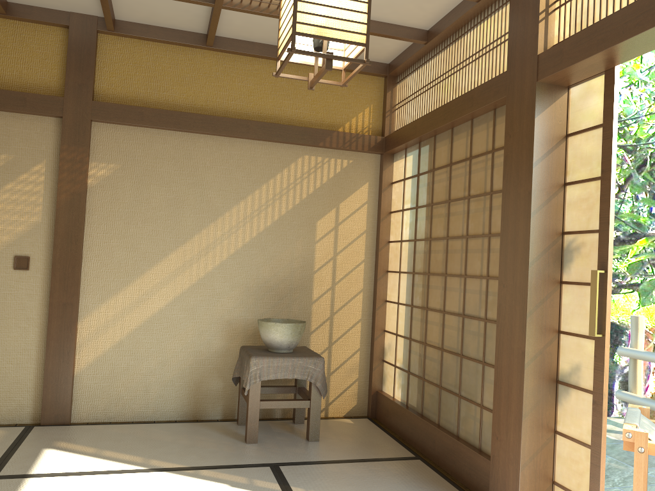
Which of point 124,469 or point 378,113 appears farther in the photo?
point 378,113

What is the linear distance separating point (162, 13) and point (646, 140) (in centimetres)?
687

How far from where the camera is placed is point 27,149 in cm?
411

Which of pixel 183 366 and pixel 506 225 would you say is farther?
pixel 183 366

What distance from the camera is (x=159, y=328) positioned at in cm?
434

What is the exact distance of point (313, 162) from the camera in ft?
15.4

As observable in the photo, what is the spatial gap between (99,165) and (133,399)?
1.78 metres

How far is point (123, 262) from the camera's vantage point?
14.0 ft

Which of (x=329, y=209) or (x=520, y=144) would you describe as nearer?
(x=520, y=144)

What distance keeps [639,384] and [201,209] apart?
4522 millimetres

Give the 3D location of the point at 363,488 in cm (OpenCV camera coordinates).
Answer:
(20, 137, 320)

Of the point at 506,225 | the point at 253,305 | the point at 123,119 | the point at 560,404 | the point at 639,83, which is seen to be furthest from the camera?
the point at 639,83

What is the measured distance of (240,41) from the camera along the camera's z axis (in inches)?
177

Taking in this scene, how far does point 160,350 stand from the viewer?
4.34m

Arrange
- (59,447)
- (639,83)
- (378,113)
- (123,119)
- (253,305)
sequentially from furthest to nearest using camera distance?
(639,83)
(378,113)
(253,305)
(123,119)
(59,447)

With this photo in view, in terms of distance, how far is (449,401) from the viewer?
12.0ft

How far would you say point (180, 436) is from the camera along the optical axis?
13.0ft

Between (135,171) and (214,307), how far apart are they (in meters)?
1.21

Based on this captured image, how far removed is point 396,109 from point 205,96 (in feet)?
5.24

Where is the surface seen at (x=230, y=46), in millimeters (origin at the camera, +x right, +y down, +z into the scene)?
(-763, -1568, 4465)

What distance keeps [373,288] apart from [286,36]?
11.1ft

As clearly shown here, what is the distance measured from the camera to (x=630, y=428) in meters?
2.92

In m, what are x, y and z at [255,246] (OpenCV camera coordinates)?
(-0.58, 0.01, 4.56)
